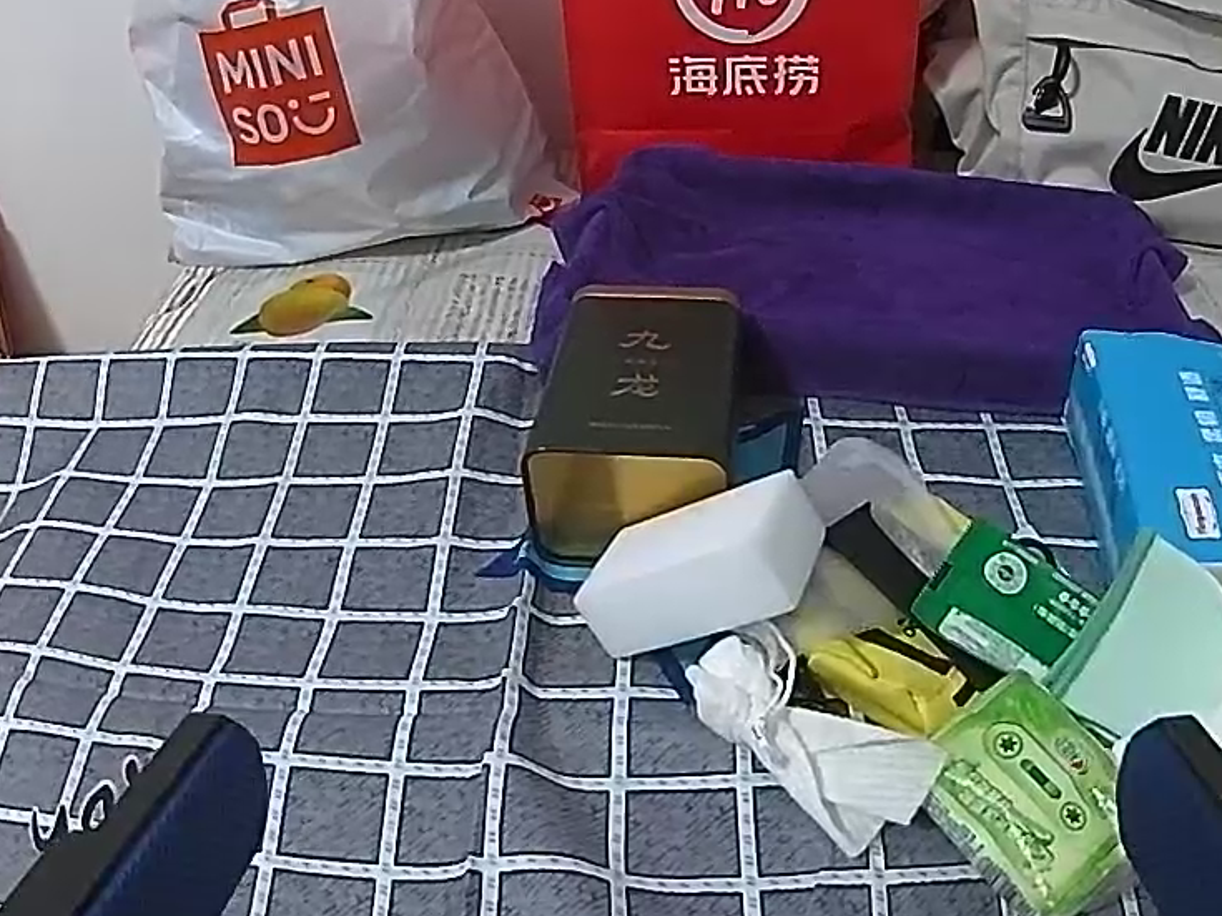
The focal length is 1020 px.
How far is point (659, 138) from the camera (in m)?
0.66
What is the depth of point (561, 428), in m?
0.39
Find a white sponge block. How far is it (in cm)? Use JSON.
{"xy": [705, 581], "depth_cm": 34.5}
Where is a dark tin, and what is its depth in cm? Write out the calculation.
Location: (632, 389)
Edge pixels: (535, 418), (736, 431)
Size in pixels = sqrt((736 - 535)^2 + (431 - 418)^2) = 201 px
Actual size ≈ 7.9 cm
Distance = focal length * actual size / size in pixels = 1020 * 7.9 / 201 = 40.1 cm
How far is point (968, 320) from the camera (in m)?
0.55
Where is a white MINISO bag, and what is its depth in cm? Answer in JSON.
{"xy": [296, 7], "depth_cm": 49.6}
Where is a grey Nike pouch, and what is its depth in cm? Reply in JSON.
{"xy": [1167, 108], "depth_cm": 60.2}
